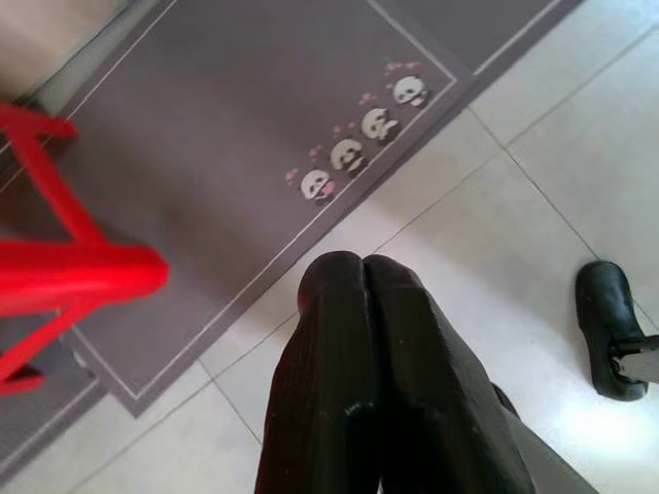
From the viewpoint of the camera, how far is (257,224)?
0.639 m

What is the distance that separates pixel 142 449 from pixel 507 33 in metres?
0.853

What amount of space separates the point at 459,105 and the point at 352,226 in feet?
0.780

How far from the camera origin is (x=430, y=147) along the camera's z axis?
24.27 inches

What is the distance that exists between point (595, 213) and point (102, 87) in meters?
0.781

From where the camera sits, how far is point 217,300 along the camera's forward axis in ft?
2.126

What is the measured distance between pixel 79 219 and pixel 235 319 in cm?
25.6

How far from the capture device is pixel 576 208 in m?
0.600

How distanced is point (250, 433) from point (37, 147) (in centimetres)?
51.7

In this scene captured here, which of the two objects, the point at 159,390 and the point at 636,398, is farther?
the point at 159,390

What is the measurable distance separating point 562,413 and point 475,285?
220 millimetres

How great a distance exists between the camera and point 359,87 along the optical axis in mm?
621

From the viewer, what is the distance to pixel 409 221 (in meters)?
0.618

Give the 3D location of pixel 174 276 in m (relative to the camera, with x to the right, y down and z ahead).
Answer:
(-0.248, 0.049, 0.653)

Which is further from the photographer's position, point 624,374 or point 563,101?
point 563,101

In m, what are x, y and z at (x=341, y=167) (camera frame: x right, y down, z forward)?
(0.012, -0.116, 0.625)

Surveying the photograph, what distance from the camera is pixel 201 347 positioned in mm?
653

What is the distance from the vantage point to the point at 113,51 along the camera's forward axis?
2.191ft

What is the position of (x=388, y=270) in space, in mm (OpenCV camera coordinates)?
(11, 5, 85)

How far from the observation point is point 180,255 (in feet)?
2.137
